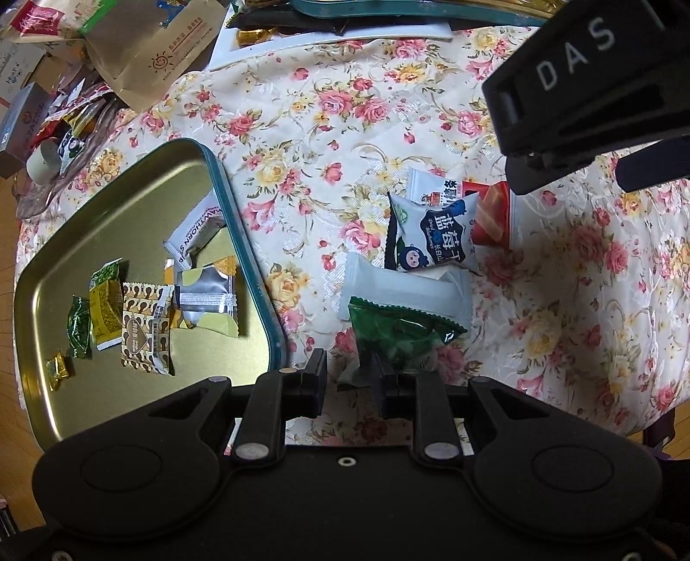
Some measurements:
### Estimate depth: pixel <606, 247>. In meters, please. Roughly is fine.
approximately 0.19 meters

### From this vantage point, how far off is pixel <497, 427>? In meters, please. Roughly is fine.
approximately 0.06 meters

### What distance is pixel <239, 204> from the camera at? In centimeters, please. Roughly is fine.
approximately 22 centimeters

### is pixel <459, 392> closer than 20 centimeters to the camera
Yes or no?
yes

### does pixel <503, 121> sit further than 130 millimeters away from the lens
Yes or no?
no

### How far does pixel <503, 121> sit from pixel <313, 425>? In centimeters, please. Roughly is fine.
approximately 19 centimeters

